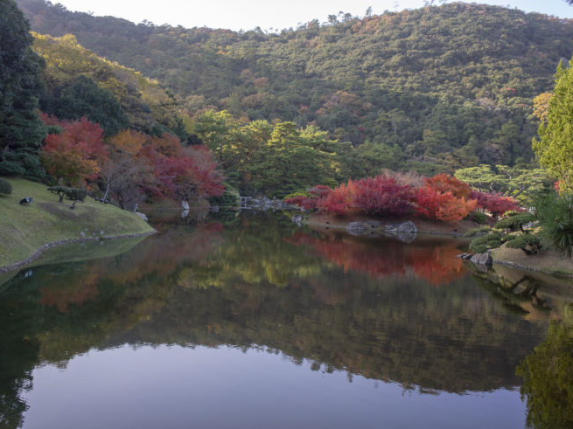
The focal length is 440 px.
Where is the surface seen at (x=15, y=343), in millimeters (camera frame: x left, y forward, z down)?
(3934, 6278, 1877)

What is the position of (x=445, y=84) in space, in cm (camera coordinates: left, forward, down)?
(-2560, 7160, -2099)

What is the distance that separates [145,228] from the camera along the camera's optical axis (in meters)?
19.6

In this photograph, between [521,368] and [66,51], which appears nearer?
[521,368]

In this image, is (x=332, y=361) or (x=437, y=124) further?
(x=437, y=124)

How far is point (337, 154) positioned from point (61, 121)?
1134 inches

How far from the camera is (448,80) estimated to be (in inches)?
2859

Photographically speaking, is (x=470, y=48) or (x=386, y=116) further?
(x=470, y=48)

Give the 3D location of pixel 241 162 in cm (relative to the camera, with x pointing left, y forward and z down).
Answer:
(505, 4854, -571)

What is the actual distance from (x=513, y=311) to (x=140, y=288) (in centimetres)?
796

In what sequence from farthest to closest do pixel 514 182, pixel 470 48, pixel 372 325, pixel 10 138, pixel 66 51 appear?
pixel 470 48, pixel 514 182, pixel 66 51, pixel 10 138, pixel 372 325

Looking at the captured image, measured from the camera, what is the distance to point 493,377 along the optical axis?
596 cm

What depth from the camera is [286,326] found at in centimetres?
770

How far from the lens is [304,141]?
46.0 m

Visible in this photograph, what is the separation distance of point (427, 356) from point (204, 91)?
68239 mm

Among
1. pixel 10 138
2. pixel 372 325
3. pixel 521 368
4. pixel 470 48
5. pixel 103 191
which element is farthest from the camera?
pixel 470 48

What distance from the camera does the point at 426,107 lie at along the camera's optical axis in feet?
210

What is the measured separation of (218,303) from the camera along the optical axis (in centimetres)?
886

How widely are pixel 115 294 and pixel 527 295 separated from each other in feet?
31.3

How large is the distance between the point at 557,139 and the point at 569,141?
0.70 meters

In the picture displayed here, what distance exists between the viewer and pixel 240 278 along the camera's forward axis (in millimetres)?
11308

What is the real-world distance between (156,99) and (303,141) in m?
15.3

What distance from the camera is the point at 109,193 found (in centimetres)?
2540
